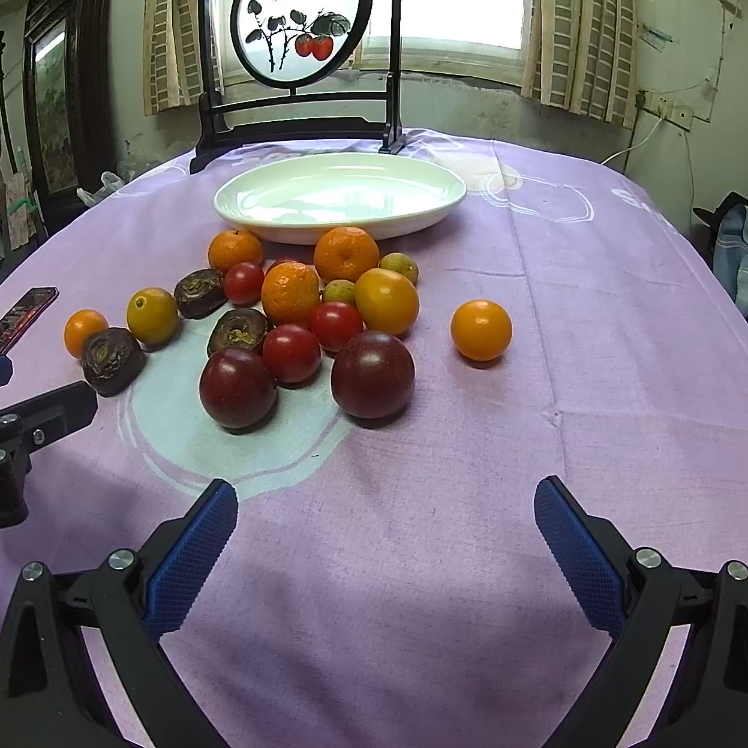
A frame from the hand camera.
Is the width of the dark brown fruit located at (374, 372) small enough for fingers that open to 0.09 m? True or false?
True.
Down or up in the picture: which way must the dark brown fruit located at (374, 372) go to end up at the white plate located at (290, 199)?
Up.
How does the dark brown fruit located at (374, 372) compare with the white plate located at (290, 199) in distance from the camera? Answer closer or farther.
Closer.
